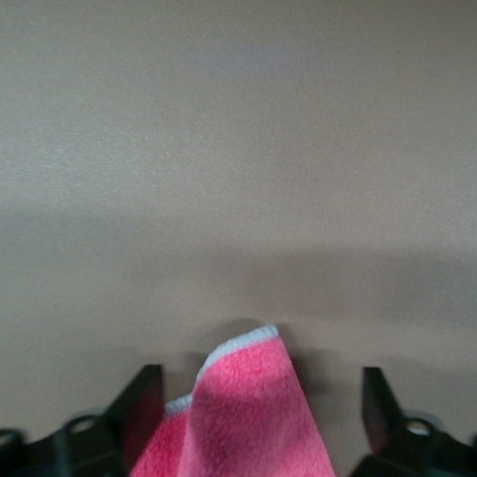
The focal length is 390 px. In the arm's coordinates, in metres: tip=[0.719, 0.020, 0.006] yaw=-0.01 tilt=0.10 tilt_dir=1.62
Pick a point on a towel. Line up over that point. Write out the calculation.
Towel: pixel (243, 424)
Where the gripper would land: (266, 380)
Error right in the picture ≈ -0.007 m
Error up in the picture ≈ -0.007 m
Picture right, in the arm's axes = (cos(yaw), sin(yaw)) = (cos(-0.01), sin(-0.01)) = (1.000, -0.010)
Picture up, in the arm's axes = (-sin(yaw), cos(yaw)) = (0.010, 1.000)
Move = error right · picture right + error up · picture up = -0.007 · (1.000, -0.010) + (-0.007) · (0.010, 1.000) = (-0.007, -0.007) m
New position = tip + move = (0.719, 0.020) + (-0.007, -0.007) = (0.712, 0.013) m
Length of the move = √((-0.007)² + (-0.007)²) = 0.010 m
Lined up before the move (within 0.02 m)? 0.010 < 0.02, so yes
